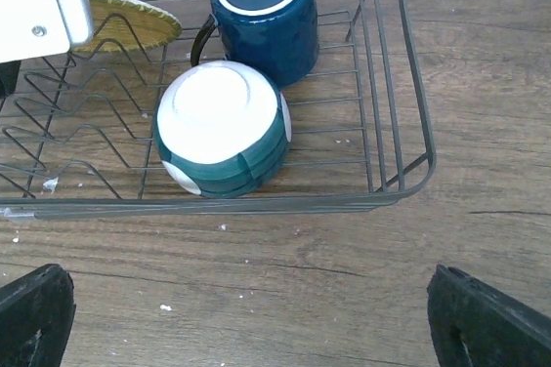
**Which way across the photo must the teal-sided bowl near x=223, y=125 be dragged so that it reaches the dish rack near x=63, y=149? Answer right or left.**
Left

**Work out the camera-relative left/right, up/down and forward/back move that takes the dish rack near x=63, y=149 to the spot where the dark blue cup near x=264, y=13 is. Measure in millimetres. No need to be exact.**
198 mm right / 102 mm up / 99 mm back

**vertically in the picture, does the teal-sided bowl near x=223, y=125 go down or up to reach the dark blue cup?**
Up

